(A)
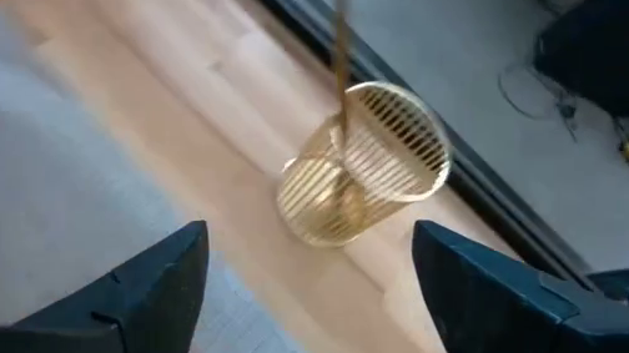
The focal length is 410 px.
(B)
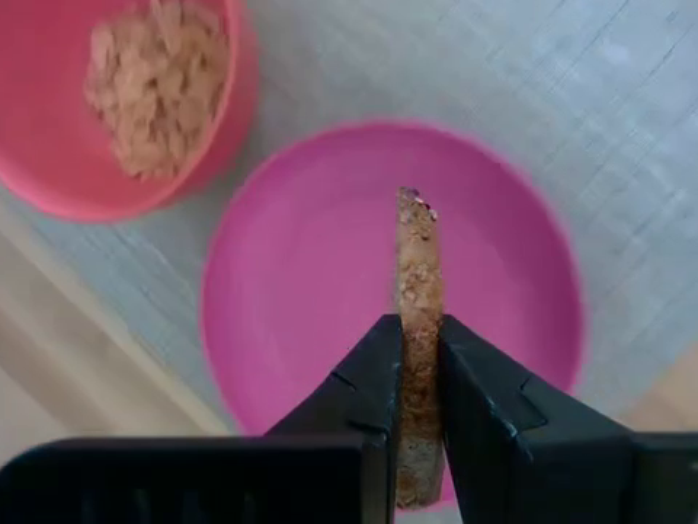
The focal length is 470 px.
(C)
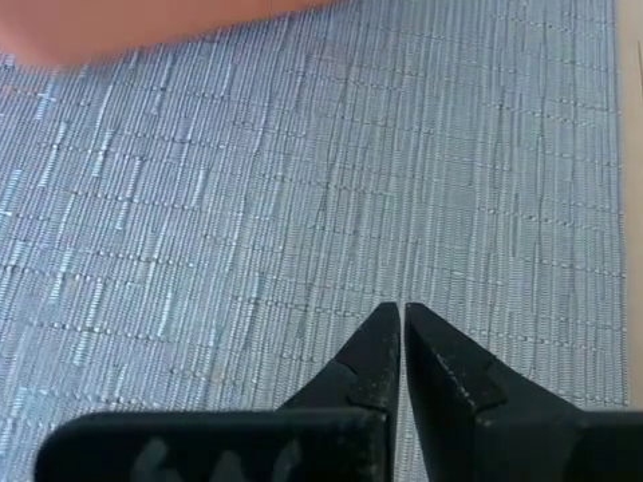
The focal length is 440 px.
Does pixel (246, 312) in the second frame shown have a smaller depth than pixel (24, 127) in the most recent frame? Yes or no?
No.
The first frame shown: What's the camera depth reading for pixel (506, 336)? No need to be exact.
3 inches.
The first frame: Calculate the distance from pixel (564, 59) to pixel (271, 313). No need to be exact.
94 inches.
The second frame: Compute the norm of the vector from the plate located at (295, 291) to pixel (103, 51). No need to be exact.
7 inches.
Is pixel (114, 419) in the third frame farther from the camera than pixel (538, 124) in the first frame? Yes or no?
No.
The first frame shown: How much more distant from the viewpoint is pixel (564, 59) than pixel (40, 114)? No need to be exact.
74 inches.
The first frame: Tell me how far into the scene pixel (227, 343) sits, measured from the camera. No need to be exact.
10 inches.
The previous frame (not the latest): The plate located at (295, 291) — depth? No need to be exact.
11 inches.
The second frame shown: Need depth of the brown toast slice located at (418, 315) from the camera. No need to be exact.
4 inches.
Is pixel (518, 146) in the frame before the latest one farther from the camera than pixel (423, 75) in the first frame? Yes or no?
No.
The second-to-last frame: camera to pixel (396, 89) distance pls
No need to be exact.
10 inches.
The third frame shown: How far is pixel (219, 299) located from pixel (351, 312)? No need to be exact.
2 inches.
